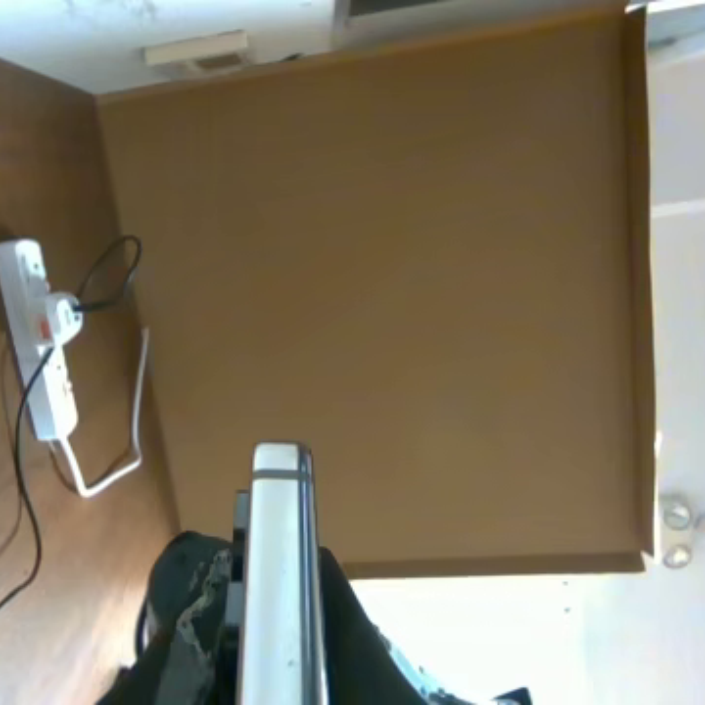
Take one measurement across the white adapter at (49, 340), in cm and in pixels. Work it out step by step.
True size ≈ 20.8 cm
Edge pixels: (27, 239), (70, 434)
Size in the image = sqrt((70 - 27)^2 + (434 - 239)^2) = 200 px
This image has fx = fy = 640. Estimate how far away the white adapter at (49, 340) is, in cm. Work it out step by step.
Depth = focal length * true size / size in the image = 640 * 20.8 / 200 = 66.6 cm
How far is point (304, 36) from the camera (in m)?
0.806
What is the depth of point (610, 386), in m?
0.988
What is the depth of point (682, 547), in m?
2.873
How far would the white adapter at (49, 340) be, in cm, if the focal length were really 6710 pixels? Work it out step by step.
Depth = focal length * true size / size in the image = 6710 * 20.8 / 200 = 697.8 cm
